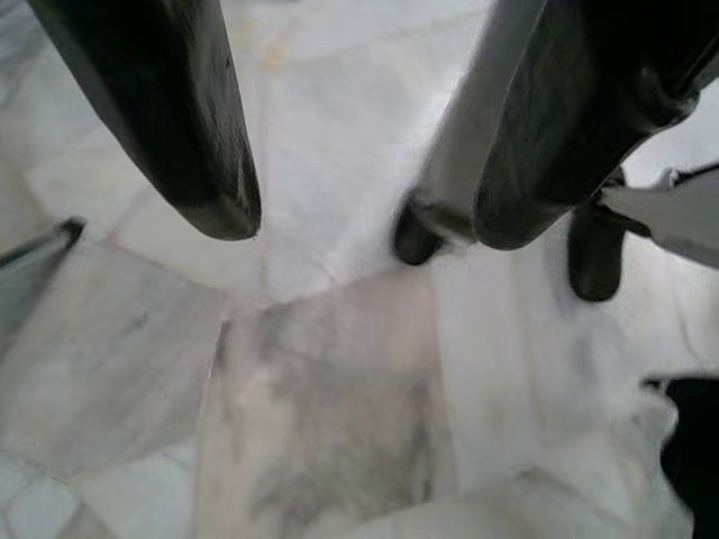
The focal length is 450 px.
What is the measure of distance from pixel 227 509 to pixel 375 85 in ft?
1.993

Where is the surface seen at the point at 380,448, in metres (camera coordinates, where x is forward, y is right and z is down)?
(0.599, 0.028, 0.227)

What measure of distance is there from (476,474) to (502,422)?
0.250 feet

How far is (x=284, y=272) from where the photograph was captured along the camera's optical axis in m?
0.613

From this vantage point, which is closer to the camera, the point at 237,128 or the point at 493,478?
the point at 237,128

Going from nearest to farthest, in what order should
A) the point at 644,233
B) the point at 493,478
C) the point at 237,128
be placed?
the point at 237,128, the point at 644,233, the point at 493,478

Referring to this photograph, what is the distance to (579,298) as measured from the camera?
1.989ft

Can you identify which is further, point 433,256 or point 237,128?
point 433,256

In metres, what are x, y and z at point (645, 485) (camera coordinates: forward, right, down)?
(0.592, 0.379, 0.275)

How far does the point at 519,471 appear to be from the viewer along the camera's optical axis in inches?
23.37

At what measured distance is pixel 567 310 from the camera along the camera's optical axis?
60.5 centimetres

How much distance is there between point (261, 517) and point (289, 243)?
368 mm

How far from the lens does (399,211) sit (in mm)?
613

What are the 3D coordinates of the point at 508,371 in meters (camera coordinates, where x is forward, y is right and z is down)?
(0.601, 0.199, 0.124)

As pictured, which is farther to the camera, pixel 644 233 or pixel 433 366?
pixel 433 366

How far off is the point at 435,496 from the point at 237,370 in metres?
0.312

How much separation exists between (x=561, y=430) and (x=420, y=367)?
0.204 meters

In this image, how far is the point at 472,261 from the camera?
610 mm

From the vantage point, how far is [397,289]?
609 mm

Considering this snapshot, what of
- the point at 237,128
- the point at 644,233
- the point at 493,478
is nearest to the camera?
the point at 237,128

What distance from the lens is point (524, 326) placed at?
1.983ft

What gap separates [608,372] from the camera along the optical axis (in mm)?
600

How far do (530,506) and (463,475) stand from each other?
0.097 metres
